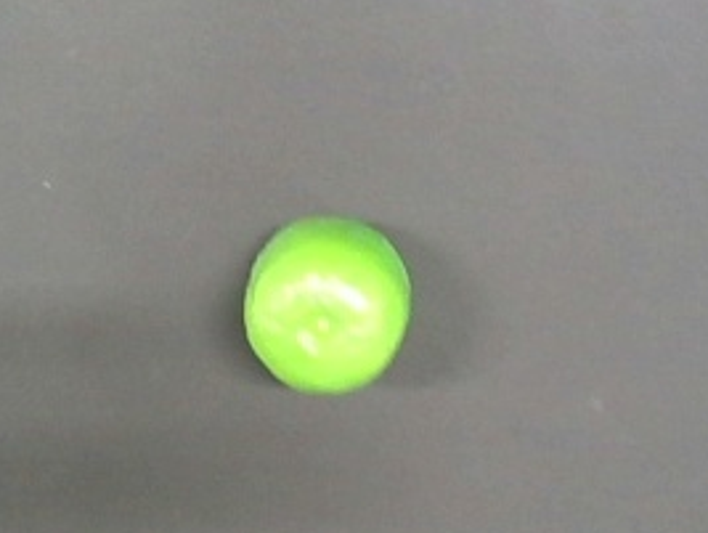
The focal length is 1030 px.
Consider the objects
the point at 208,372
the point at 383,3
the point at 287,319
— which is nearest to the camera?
the point at 287,319

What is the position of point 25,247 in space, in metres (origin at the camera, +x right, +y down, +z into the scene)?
(-0.161, -0.009, 0.505)

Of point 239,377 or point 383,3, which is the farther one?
point 239,377

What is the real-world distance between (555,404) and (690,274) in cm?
9.3

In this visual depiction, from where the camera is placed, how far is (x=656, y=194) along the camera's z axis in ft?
1.617

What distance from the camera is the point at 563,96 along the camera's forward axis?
1.588 feet

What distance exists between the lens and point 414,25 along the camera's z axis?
0.479 m

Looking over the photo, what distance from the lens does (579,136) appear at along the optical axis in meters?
0.488

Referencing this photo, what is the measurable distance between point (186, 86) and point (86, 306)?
0.120 m

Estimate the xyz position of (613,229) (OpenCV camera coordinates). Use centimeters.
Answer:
(12.6, -1.8, 49.7)

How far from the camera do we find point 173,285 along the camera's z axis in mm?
507

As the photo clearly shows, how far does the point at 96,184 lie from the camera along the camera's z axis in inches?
19.59

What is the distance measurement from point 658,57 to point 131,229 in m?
0.265

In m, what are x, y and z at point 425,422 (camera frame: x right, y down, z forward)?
(0.036, 0.079, 0.520)

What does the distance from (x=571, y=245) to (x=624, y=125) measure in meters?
0.062

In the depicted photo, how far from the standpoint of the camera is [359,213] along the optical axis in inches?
19.61

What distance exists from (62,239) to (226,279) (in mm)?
82

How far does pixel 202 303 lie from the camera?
1.670 ft

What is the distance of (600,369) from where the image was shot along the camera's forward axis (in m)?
0.512

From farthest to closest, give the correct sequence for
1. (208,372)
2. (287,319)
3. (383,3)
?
(208,372), (383,3), (287,319)

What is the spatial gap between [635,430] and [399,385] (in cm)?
12.2

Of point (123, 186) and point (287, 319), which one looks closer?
point (287, 319)
